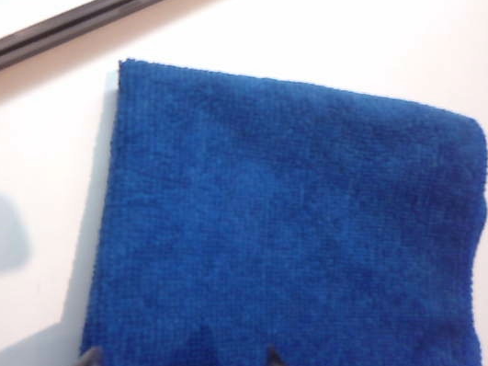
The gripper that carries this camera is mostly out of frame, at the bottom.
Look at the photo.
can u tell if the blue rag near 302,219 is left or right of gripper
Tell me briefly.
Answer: Right, no doubt.
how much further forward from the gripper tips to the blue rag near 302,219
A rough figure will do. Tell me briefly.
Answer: 0.07 m along the approach axis.
